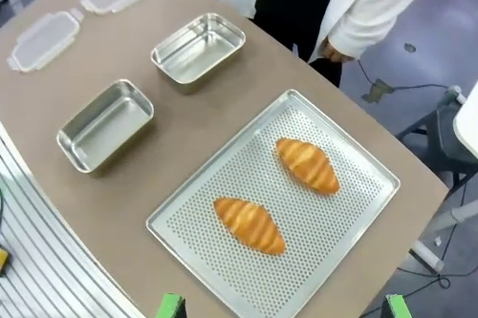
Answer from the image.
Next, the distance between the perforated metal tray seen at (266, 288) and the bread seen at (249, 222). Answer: About 12.5 cm apart.
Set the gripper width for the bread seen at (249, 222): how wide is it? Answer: roughly 6.9 cm
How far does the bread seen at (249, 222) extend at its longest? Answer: About 12.8 cm.
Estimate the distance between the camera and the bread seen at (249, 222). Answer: It's roughly 57.6 cm from the lens.
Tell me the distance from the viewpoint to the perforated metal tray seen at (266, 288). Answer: The depth is 59.8 cm.
